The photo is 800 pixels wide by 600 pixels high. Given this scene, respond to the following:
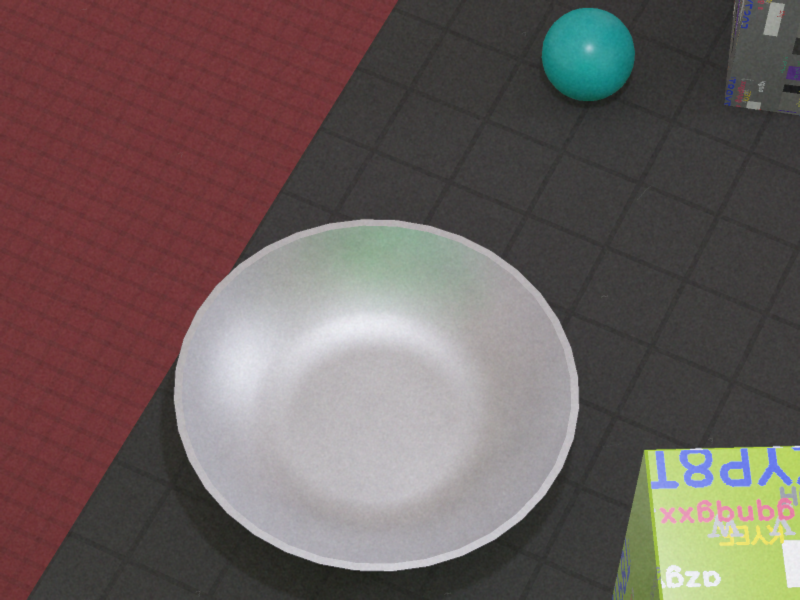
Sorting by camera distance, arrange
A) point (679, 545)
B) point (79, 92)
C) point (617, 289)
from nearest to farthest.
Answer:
point (679, 545), point (617, 289), point (79, 92)

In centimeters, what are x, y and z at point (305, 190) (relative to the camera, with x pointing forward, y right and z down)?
(114.2, -4.0, -4.6)

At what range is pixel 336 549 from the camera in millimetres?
1033

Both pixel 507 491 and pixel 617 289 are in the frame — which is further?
pixel 617 289

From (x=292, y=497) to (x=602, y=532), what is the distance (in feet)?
0.402

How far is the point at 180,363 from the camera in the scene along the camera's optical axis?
3.467ft

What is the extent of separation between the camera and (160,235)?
210.7cm

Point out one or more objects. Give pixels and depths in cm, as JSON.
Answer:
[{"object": "bowl", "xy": [376, 395], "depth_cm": 108.6}]

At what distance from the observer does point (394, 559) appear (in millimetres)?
1025

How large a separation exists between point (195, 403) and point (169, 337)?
1007mm

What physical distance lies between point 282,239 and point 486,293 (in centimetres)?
8.5

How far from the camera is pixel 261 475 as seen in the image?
41.75 inches

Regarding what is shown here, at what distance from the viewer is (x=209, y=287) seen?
6.835ft

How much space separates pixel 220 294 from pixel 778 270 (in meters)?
0.236

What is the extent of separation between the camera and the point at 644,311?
1.115 metres

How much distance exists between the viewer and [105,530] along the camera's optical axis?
3.463 feet

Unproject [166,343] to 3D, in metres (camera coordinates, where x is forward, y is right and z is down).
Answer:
(2.056, -0.178, 0.033)

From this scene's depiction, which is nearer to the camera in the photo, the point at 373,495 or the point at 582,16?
the point at 373,495
